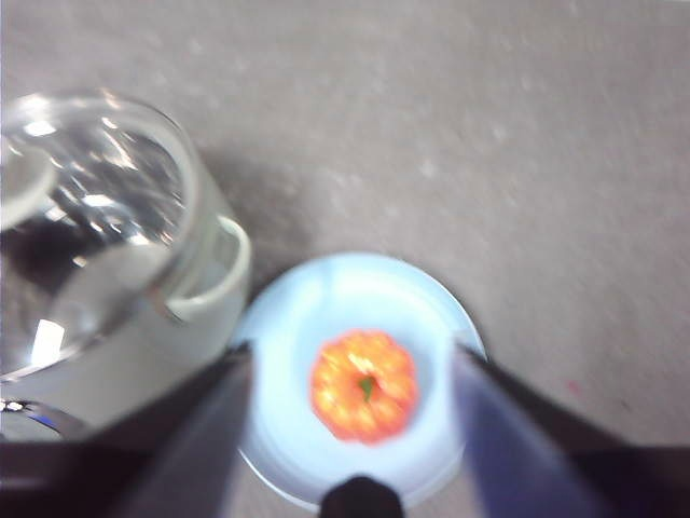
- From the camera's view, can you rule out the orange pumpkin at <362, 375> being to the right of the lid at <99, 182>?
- No.
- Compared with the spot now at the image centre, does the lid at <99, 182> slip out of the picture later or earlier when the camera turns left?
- Later.
